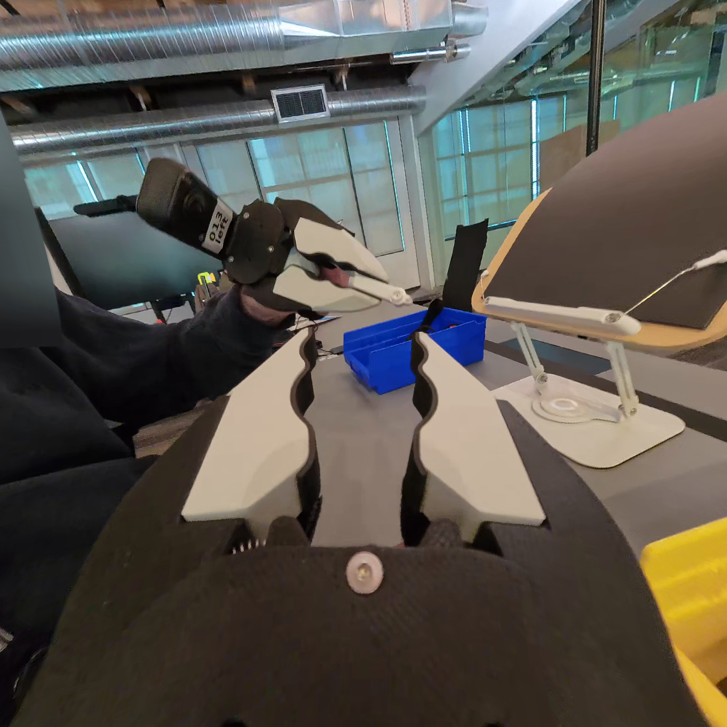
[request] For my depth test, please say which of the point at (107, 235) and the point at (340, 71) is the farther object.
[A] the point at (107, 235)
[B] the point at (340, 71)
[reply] [B] the point at (340, 71)
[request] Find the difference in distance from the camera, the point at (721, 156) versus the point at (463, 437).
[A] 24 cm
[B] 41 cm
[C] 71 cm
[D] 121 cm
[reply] [A] 24 cm
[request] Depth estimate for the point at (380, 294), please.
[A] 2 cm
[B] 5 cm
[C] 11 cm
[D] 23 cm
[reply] [D] 23 cm
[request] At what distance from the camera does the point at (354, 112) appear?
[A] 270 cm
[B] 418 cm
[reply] [B] 418 cm
